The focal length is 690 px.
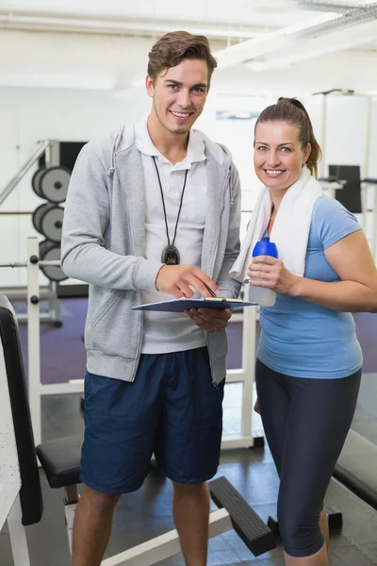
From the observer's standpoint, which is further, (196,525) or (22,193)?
(22,193)

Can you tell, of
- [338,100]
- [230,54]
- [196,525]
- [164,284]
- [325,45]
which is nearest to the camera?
[164,284]

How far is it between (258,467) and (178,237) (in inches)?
72.8

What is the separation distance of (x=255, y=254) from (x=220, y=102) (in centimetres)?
745

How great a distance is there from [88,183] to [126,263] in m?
0.24

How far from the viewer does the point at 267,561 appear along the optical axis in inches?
96.6

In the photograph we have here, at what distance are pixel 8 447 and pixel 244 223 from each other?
2.68 meters

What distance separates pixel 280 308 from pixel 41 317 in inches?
204

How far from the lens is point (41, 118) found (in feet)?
25.3

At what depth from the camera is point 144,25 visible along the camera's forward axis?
6.82 metres

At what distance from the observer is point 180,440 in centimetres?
186

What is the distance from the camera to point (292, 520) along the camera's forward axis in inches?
66.5

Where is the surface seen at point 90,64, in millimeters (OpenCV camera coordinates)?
(-975, -2182, 6875)

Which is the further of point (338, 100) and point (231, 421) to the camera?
point (338, 100)

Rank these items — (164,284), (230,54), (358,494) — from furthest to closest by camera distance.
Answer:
(230,54) → (358,494) → (164,284)

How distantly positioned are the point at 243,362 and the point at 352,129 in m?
6.46

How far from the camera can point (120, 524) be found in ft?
8.91

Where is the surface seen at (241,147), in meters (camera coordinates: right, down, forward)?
(0.71, -1.81, 9.22)

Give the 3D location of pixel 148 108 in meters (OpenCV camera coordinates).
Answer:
(-0.48, -2.08, 8.19)

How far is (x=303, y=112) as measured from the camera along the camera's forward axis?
1762 millimetres

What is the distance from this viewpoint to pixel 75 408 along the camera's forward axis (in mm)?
4113

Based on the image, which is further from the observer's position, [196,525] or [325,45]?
[325,45]

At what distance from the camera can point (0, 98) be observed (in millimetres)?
7578
